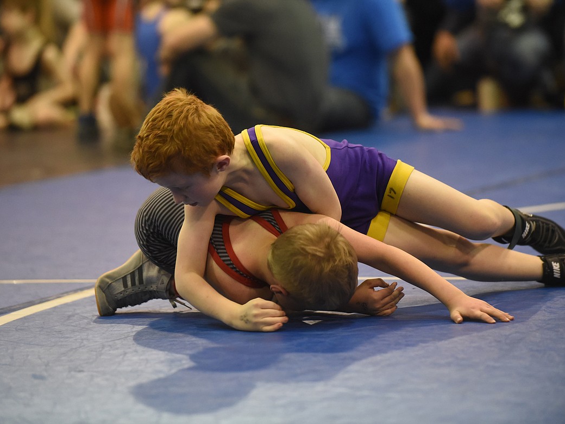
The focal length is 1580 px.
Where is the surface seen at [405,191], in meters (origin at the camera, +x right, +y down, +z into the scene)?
(0.36, -0.06, 4.62)

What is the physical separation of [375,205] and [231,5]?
6332 mm

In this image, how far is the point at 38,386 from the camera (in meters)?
3.40

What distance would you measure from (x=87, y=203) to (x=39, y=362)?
4.69 meters

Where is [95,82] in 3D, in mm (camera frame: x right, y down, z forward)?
(-1676, -1159, 14155)

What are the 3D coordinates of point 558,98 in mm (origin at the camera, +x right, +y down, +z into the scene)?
(2730, -1121, 15632)

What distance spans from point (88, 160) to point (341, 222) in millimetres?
7134

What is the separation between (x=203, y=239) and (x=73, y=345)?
481 mm

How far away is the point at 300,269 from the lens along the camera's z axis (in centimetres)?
382

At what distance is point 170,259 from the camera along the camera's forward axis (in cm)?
462

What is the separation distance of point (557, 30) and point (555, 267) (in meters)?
11.2

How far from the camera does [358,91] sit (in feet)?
43.4

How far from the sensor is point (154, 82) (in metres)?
13.1

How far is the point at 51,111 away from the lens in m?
17.0

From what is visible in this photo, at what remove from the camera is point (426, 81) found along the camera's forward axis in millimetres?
18572

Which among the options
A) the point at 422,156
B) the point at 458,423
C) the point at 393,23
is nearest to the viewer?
the point at 458,423

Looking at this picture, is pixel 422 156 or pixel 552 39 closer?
pixel 422 156

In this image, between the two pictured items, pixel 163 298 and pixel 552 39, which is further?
pixel 552 39

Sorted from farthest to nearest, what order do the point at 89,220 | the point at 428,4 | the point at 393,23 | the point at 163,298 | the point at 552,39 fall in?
the point at 428,4, the point at 552,39, the point at 393,23, the point at 89,220, the point at 163,298

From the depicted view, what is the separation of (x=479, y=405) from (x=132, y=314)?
1856 mm

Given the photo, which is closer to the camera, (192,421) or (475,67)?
(192,421)

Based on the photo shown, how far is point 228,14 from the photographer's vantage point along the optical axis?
10.8 meters

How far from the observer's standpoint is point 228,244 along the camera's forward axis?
4304 mm
